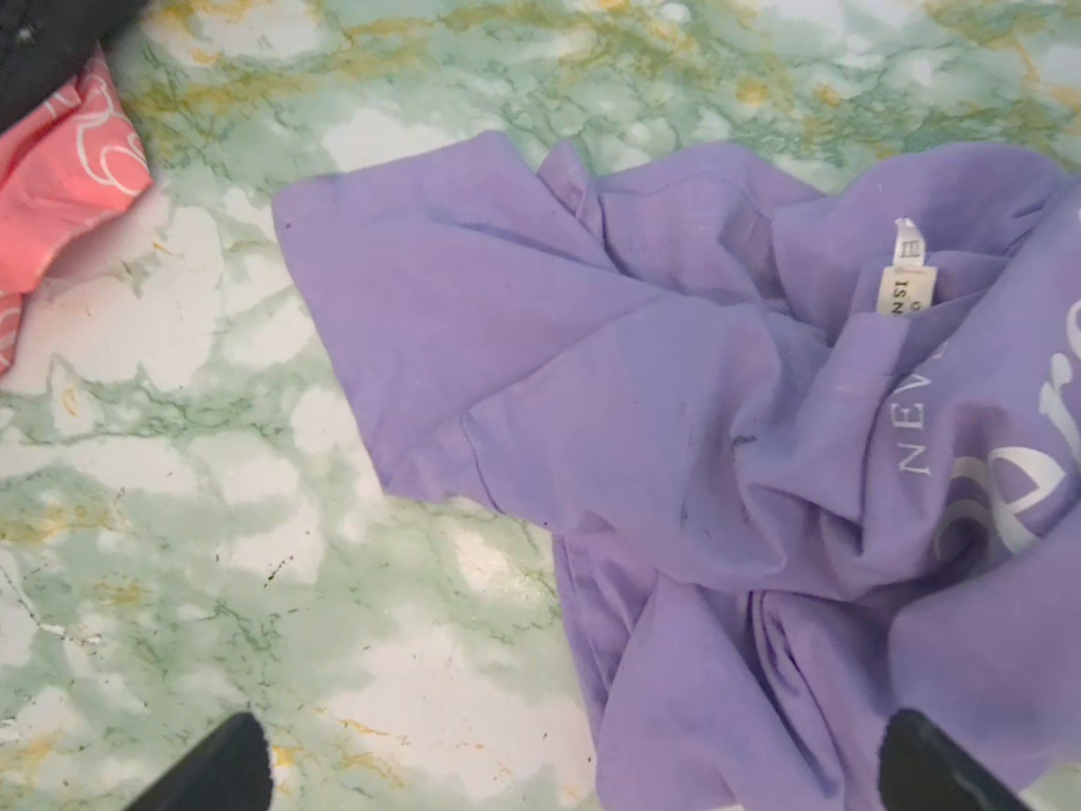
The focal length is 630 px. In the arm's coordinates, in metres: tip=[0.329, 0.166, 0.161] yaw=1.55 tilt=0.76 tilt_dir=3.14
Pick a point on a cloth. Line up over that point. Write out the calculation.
Cloth: at (791, 443)
Spot straight below the gripper: (563, 648)
Offset right in the picture ≈ 0.070 m
Offset up in the picture ≈ 0.059 m
Picture right, in the arm's axes = (cos(yaw), sin(yaw)) = (cos(1.55), sin(1.55)) = (0.021, 1.000)
Picture up, in the arm's axes = (-sin(yaw), cos(yaw)) = (-1.000, 0.021)
Move = offset right · picture right + offset up · picture up = 0.070 · (0.021, 1.000) + 0.059 · (-1.000, 0.021) = (-0.058, 0.071) m
Target = tip + move = (0.329, 0.166) + (-0.058, 0.071) = (0.271, 0.237) m
Length of the move = √((-0.058)² + 0.071²) = 0.092 m
Lined up before moving (within 0.02 m)? 0.092 ≥ 0.02, so no
